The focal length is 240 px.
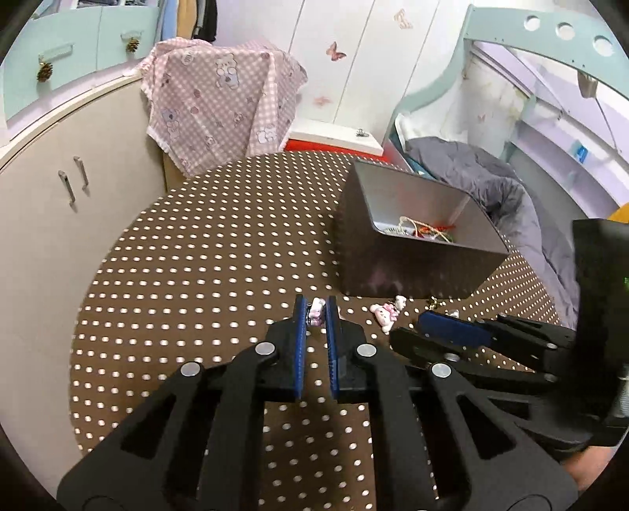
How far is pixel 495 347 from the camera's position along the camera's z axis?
0.117 m

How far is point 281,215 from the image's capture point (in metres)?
0.231

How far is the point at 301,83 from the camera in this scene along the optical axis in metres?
1.148

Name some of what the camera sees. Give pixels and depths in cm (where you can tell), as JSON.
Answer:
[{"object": "grey quilt", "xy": [511, 204], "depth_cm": 80.4}, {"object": "pink checked cloth", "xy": [220, 98], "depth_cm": 69.0}, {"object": "beige cabinet", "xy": [59, 204]}, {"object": "grey metal box", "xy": [416, 251], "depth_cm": 15.3}, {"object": "small pink-and-white charm", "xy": [316, 310], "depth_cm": 11.9}]

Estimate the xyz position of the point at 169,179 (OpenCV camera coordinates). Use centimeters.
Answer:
(-65.4, -28.3, 92.3)

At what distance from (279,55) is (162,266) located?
3.000ft

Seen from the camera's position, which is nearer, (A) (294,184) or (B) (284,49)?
(A) (294,184)

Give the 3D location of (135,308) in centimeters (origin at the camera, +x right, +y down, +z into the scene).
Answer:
(-12.5, 4.6, 13.1)

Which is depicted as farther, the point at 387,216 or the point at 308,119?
the point at 308,119

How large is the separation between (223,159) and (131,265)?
0.785m

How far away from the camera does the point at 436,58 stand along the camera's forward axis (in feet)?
3.629

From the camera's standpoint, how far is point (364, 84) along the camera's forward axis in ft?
4.235

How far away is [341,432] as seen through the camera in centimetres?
10.9

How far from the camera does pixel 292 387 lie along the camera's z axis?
6.4 centimetres

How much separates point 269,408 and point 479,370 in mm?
113

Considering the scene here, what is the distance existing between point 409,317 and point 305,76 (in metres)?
1.427

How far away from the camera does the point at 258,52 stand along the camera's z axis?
1.964ft

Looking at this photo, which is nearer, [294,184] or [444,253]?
[444,253]
